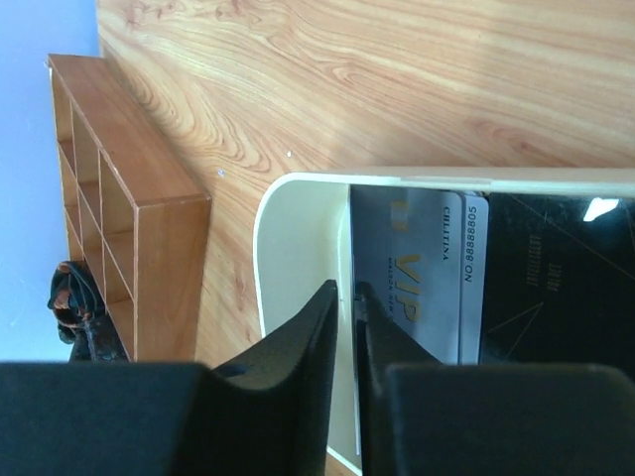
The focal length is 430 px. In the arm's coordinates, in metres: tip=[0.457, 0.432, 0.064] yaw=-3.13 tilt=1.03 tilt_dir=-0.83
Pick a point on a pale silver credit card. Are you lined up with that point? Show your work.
Pale silver credit card: at (405, 218)
Going straight down, the gripper lands at: (397, 278)
Gap right in the picture ≈ 0.004 m
Gap up in the picture ≈ 0.024 m
Picture right, in the arm's axes = (cos(yaw), sin(yaw)) = (cos(-3.13), sin(-3.13)) = (-1.000, -0.012)
Picture up, in the arm's axes = (-sin(yaw), cos(yaw)) = (0.012, -1.000)
Move = gap right × picture right + gap up × picture up = 0.004 × (-1.000, -0.012) + 0.024 × (0.012, -1.000) = (-0.004, -0.024) m
Goal = tip + move = (0.457, 0.432) + (-0.004, -0.024) = (0.453, 0.408) m
Distance to move = √((-0.004)² + (-0.024)²) = 0.024 m
Lined up (within 0.02 m)? 0.024 ≥ 0.02, so no
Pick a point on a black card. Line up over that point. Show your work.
Black card: at (595, 260)
Going straight down, the gripper lands at: (397, 278)
Gap right in the picture ≈ 0.071 m
Gap up in the picture ≈ 0.020 m
Picture right, in the arm's axes = (cos(yaw), sin(yaw)) = (cos(-3.13), sin(-3.13)) = (-1.000, -0.012)
Picture up, in the arm's axes = (-sin(yaw), cos(yaw)) = (0.012, -1.000)
Move = gap right × picture right + gap up × picture up = 0.071 × (-1.000, -0.012) + 0.020 × (0.012, -1.000) = (-0.071, -0.021) m
Goal = tip + move = (0.457, 0.432) + (-0.071, -0.021) = (0.386, 0.411) m
Distance to move = √((-0.071)² + (-0.021)²) = 0.074 m
Lined up to begin with (within 0.02 m)? 0.074 ≥ 0.02, so no
